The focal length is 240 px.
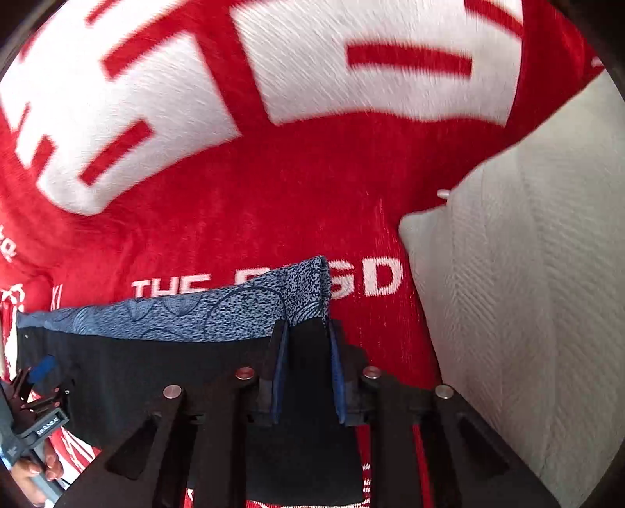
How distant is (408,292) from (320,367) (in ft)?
0.22

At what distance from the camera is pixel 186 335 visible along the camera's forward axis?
0.13 meters

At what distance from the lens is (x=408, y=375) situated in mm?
116

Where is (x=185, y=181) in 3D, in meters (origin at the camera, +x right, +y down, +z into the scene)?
(-0.093, -0.064, 0.159)

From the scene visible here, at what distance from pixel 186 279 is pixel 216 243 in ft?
0.12

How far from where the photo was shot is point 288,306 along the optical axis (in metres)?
0.12

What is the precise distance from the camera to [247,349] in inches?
4.74

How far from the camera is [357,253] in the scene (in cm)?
14.2

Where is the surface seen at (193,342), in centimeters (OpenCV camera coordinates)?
(-6.8, 4.6, 12.6)

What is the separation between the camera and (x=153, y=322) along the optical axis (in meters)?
0.13

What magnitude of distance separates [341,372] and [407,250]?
8.9 cm

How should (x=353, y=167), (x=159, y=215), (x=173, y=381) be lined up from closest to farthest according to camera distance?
(x=173, y=381)
(x=353, y=167)
(x=159, y=215)

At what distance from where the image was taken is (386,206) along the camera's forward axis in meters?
0.15

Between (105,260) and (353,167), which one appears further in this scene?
(105,260)

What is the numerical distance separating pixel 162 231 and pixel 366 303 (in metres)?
0.17

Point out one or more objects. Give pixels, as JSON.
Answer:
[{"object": "blue patterned waistband", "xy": [219, 312]}, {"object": "white pillow", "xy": [527, 312]}]

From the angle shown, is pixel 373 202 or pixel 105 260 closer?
pixel 373 202

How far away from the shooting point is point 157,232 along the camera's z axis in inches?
7.08
